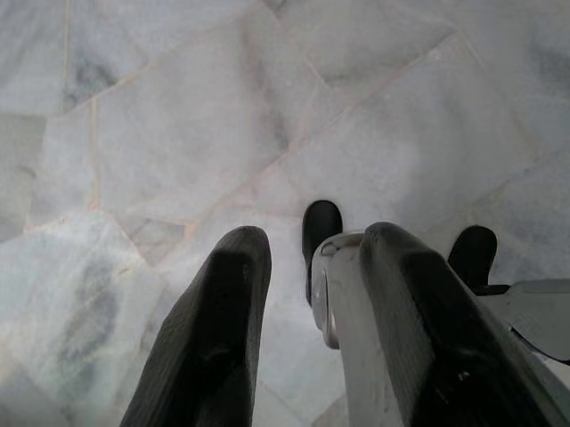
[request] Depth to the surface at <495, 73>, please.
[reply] 66 cm.
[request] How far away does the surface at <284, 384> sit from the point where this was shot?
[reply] 68 cm.
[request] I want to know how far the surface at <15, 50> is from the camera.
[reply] 69 cm.
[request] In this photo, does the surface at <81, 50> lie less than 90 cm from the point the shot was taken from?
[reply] Yes.
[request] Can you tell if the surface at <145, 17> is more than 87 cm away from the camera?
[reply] No.
